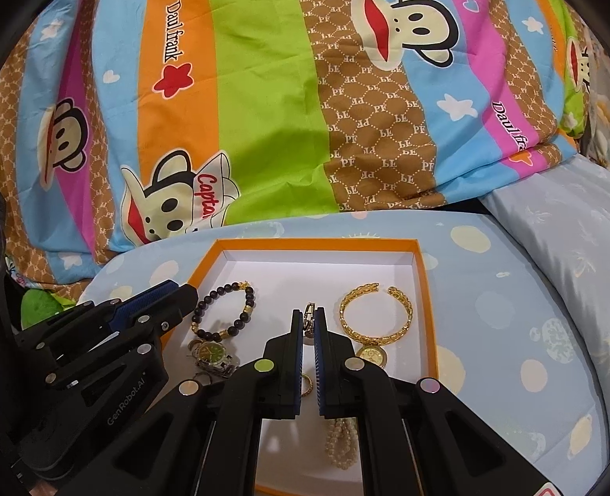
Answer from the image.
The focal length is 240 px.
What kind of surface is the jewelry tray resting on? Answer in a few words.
Light blue patterned bedding
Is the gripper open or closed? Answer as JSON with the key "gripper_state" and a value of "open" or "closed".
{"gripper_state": "closed"}
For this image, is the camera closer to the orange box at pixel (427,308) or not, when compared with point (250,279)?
yes
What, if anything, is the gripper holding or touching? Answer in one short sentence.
The gripper is holding a small gold-coloured piece of jewelry between its fingertips.
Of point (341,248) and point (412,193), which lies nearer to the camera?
Looking at point (341,248) and point (412,193), the camera sits closer to point (341,248).
